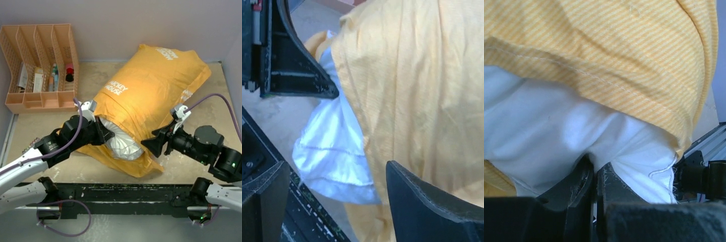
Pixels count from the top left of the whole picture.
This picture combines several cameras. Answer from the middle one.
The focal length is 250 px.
Input: Along the line the hand is pointing, how far ahead of the fingertips does the pillowcase @ x=463, y=95 lie?
A: 3.7 cm
B: 17.1 cm
C: 36.8 cm
D: 8.0 cm
Output: D
Input: gripper has to go left to reach the pillowcase @ x=463, y=95?
A: No
B: Yes
Output: A
